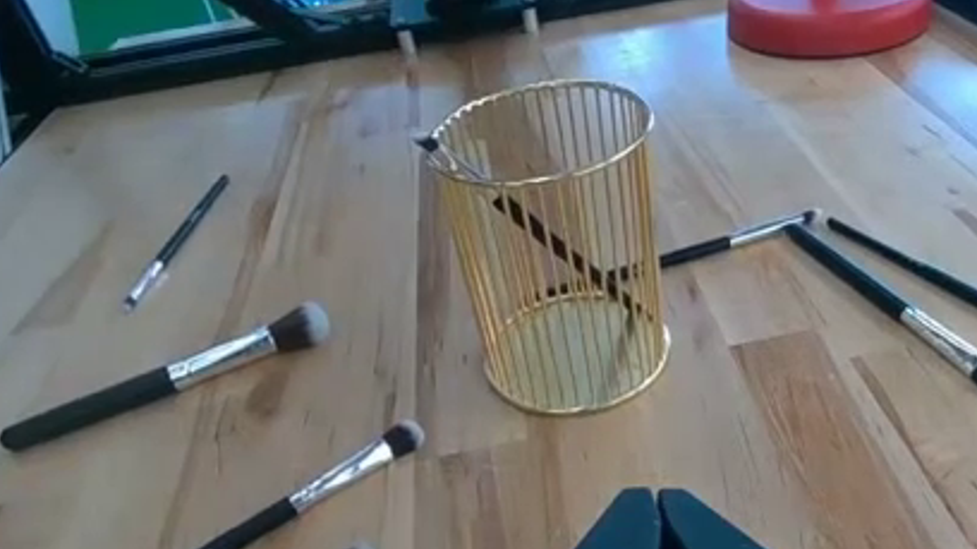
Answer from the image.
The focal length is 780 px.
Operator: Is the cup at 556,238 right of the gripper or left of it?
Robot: left
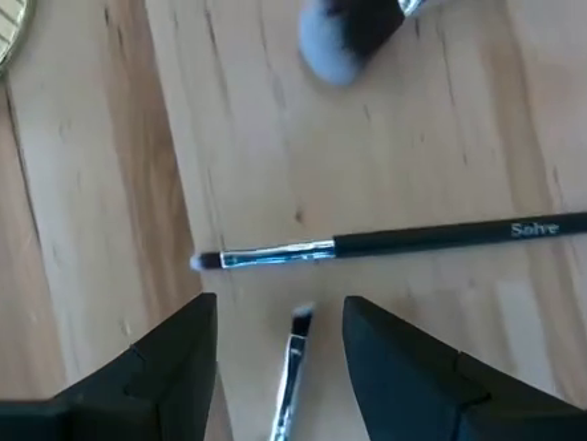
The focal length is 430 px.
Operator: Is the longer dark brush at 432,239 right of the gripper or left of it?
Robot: right
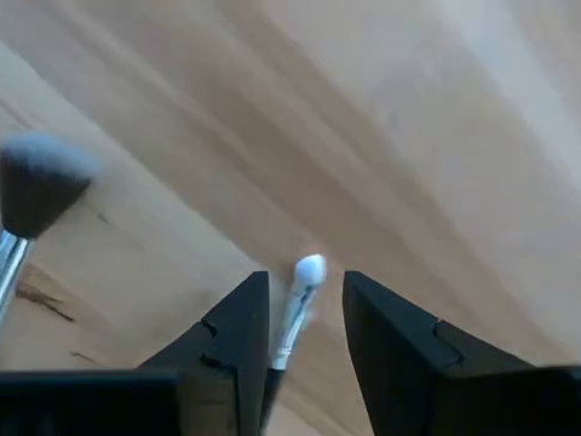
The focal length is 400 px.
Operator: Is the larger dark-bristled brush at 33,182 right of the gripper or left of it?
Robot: left
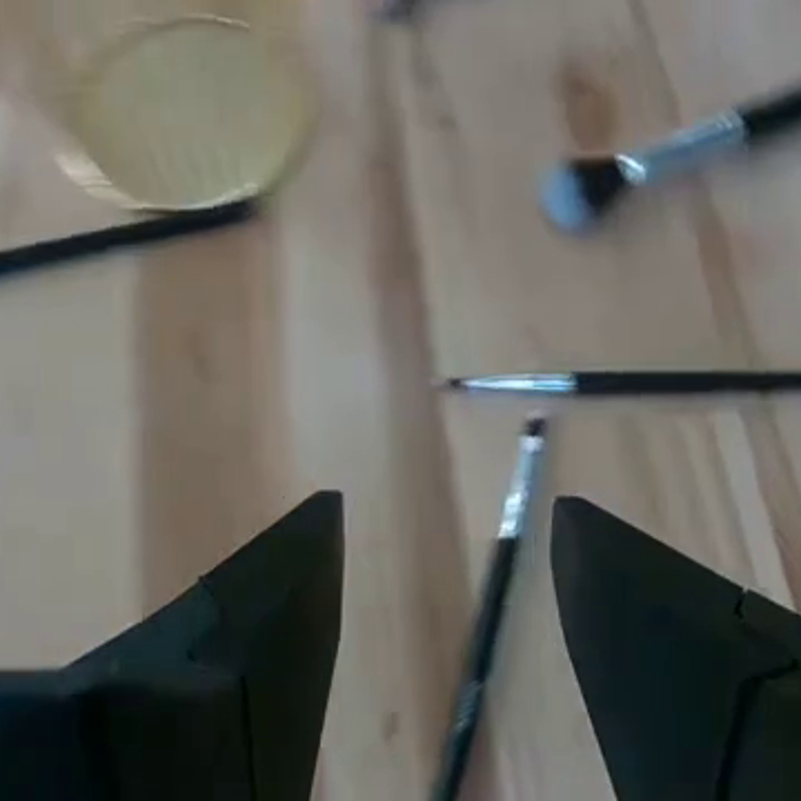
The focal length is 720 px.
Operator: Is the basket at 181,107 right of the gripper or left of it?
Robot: left
